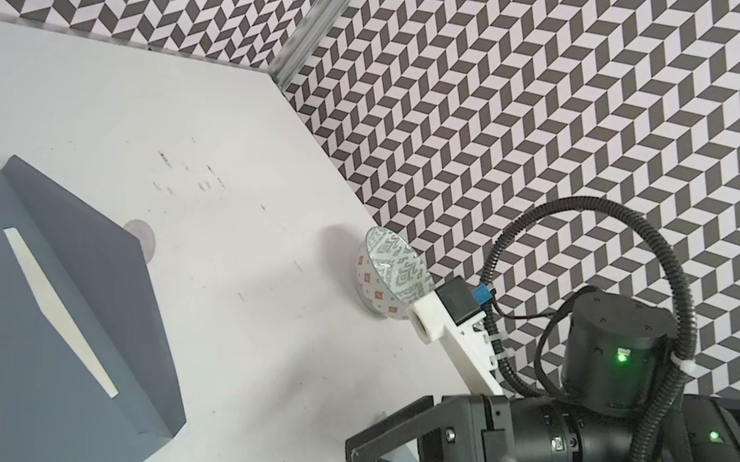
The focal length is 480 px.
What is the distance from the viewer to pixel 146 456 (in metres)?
0.304

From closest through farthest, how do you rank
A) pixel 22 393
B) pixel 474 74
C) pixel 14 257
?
pixel 22 393 < pixel 14 257 < pixel 474 74

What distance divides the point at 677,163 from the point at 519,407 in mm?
439

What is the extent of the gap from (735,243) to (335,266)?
0.488 metres

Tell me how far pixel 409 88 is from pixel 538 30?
194 mm

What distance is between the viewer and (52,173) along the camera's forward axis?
37.6 centimetres

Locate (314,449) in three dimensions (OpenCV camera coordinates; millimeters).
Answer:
(-47, 171, 403)

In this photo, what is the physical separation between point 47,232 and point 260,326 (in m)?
0.189

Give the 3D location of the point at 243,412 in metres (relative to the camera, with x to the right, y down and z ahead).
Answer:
(-0.100, 0.133, 0.373)

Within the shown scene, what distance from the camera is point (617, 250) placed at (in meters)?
0.661

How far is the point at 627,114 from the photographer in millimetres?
627

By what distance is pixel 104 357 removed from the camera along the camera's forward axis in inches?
12.66

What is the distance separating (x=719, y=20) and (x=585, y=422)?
0.503 metres

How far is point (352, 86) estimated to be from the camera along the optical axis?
0.778 metres

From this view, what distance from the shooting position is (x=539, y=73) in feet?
2.168

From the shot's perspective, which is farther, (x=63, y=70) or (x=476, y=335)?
(x=63, y=70)

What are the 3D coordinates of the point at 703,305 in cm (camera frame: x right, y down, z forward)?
(42.2, 8.6, 63.2)

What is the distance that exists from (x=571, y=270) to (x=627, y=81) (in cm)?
24.6

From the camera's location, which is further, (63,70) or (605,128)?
(605,128)

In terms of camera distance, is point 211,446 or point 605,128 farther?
point 605,128

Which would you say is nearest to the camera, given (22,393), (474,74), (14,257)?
(22,393)

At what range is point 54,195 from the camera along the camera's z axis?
1.057 ft

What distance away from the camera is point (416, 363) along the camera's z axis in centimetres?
59.5
